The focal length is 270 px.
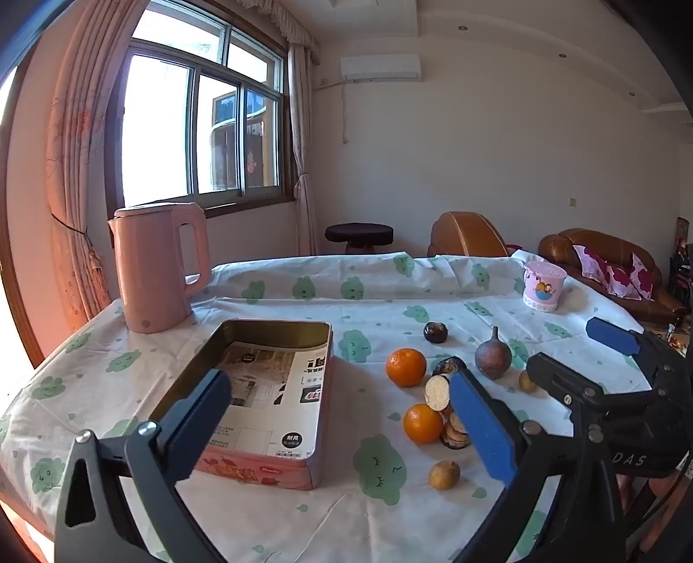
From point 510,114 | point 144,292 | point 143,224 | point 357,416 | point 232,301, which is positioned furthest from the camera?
point 510,114

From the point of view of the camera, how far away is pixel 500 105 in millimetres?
1725

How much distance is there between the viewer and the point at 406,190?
7.762ft

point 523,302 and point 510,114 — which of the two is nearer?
point 523,302

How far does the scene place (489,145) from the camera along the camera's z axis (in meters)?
1.952

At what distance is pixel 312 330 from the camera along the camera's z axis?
0.334 metres

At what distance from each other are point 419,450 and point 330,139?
9.044ft

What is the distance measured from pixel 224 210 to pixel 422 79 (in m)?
2.246

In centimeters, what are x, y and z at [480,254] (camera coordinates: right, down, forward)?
(74.8, -22.1, 124.5)

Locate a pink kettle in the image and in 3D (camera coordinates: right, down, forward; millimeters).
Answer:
[158,269], at (-303, -46, 368)

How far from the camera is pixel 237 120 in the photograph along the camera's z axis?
5.016 ft

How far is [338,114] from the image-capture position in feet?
7.286

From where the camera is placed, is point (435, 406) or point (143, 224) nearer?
point (435, 406)

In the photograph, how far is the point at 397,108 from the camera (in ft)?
6.751

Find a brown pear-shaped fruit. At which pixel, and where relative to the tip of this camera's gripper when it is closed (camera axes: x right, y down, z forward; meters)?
(493, 355), offset (0.180, 0.035, 0.136)

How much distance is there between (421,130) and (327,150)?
959 millimetres

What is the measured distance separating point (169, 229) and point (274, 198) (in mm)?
1831

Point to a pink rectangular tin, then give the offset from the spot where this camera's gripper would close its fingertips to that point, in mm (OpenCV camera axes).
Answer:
(259, 466), offset (-57, 87, 25)

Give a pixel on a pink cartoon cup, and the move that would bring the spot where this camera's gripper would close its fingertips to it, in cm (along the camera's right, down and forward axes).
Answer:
(543,285), offset (40.6, -5.6, 28.1)

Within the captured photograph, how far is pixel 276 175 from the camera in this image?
7.197 ft

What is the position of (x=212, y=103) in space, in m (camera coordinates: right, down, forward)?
(-0.844, -1.290, 1.270)
